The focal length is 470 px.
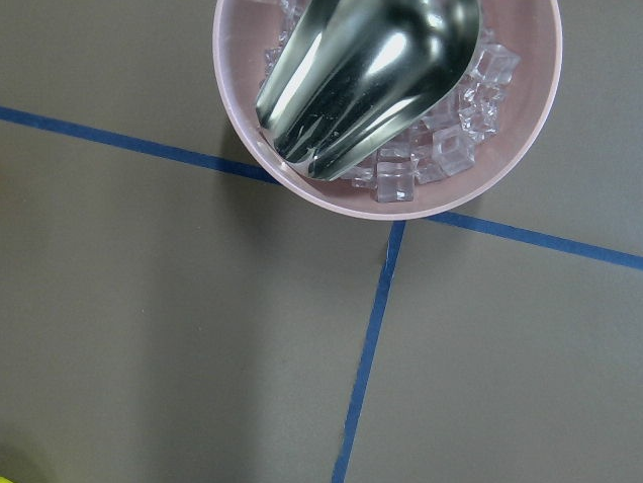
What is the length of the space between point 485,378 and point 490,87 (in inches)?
8.59

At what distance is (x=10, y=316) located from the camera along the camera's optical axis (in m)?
0.362

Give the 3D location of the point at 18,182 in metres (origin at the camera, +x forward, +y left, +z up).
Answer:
(0.359, 0.233, 0.045)

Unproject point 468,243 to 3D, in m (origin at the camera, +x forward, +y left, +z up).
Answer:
(0.364, -0.115, -0.002)

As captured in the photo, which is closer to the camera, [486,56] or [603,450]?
[486,56]

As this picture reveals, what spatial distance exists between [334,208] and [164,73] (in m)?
0.189

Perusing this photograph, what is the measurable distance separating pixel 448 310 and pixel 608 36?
246 millimetres

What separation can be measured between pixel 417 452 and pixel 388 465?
0.025 m

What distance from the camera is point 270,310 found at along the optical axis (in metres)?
0.364

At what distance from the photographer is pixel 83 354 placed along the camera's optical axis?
364mm

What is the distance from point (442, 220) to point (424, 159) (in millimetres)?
65

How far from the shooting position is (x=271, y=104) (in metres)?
0.291

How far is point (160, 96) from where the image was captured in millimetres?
358

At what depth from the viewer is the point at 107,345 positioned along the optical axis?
14.32 inches

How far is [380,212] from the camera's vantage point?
0.931 ft

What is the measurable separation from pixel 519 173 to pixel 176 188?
266mm

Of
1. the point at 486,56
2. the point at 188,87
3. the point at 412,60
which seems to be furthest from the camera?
the point at 188,87

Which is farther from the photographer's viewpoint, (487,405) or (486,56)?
(487,405)

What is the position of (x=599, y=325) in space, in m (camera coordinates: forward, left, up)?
(0.368, -0.219, -0.066)

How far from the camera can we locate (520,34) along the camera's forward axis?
30.0cm

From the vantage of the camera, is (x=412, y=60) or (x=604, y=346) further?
(x=604, y=346)

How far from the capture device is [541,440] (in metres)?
0.370

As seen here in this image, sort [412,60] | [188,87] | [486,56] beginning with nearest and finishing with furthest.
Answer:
[412,60]
[486,56]
[188,87]
